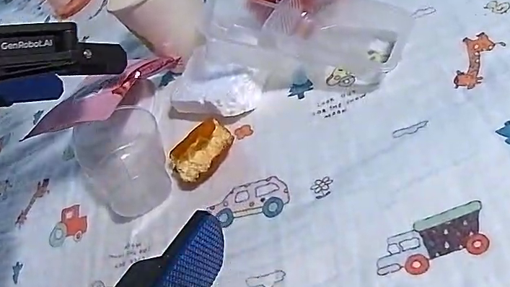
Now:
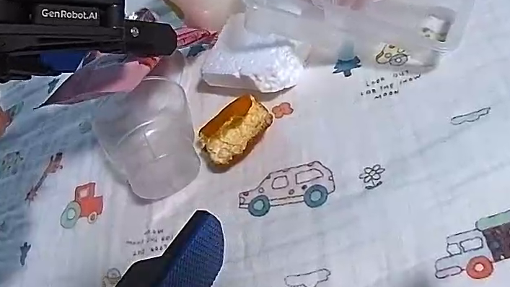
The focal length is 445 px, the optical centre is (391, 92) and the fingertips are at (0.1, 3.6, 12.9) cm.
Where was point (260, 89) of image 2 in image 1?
[222, 113]
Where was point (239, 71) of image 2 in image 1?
[203, 98]
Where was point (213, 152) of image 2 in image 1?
[182, 172]
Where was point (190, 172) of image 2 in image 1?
[163, 191]
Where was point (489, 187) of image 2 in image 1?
[425, 192]
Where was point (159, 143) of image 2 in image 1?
[134, 165]
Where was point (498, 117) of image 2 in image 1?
[435, 128]
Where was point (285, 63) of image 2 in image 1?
[243, 89]
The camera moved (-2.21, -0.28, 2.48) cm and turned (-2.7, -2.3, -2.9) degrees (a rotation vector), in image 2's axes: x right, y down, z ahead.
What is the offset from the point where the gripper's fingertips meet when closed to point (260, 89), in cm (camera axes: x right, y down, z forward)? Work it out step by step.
In image 1: (222, 113)
Lens distortion: too large to triangulate
Depth ≈ 25.9 cm
Right of the camera ≈ -7.8 cm
Down from the camera ≈ -0.2 cm
Offset = (right, down, depth) − fingertips = (-7.8, -0.2, 25.9) − (0.1, 3.6, 12.9) = (-7.9, -3.8, 13.0) cm
Is that point where the fingertips would close? no
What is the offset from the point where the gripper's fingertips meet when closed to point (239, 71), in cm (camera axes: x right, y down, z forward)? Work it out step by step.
In image 1: (203, 98)
Lens distortion: too large to triangulate
Depth ≈ 25.9 cm
Right of the camera ≈ -9.2 cm
Down from the camera ≈ -1.3 cm
Offset = (right, down, depth) − fingertips = (-9.2, -1.3, 25.9) − (0.1, 3.6, 12.9) = (-9.3, -4.9, 13.0) cm
Is that point where the fingertips would close? no
